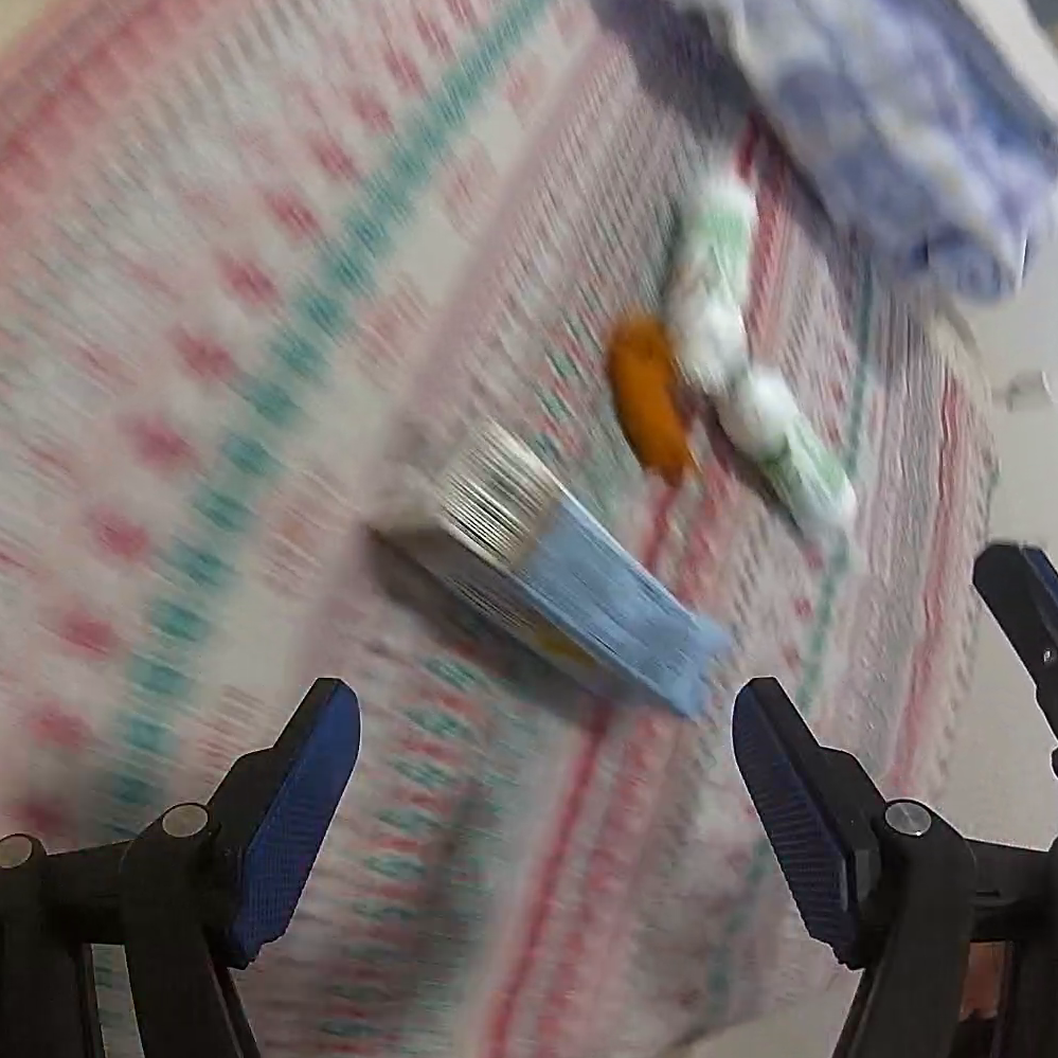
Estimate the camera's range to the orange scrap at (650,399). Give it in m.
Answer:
Around 0.250 metres.
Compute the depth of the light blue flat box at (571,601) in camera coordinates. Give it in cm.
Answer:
Roughly 17.8 centimetres.
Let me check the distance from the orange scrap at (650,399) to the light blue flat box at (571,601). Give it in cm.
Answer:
I'd say 10.6 centimetres.
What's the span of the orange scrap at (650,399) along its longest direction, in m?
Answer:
My estimate is 0.074 metres.
